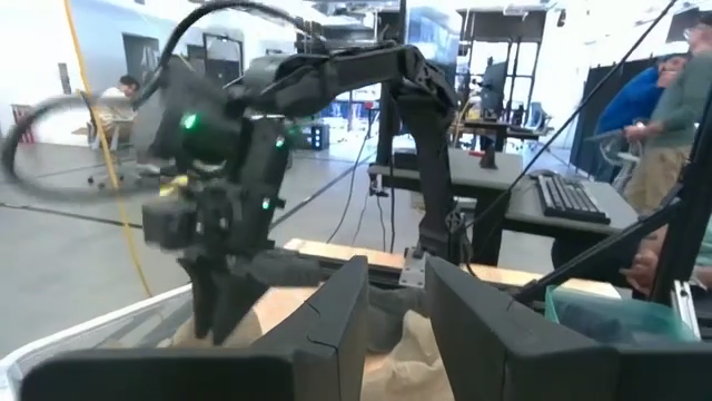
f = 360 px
how about the spot at pixel (282,264), is it farther than 70 cm from the camera
True or false?
false

Could you check which is nearer to the camera, the spot at pixel (69,232) or the spot at pixel (286,77)?
spot at pixel (286,77)

how far is it the spot at pixel (286,77) to the spot at pixel (168,216)
Give it in cm. Number only.
15.3

is the spot at pixel (367,252) more distant from the lens than the spot at pixel (168,216)
True or false?
true

Give me the range from the camera to the spot at pixel (137,295). Give it in cm. Number only.
217.3

From the camera, how far is the spot at pixel (463,374), in cm? Number only.
7.8

Estimate the real-world distance between the spot at pixel (137,295) and the spot at pixel (367,252). Give it in cm. Number only.
193.6

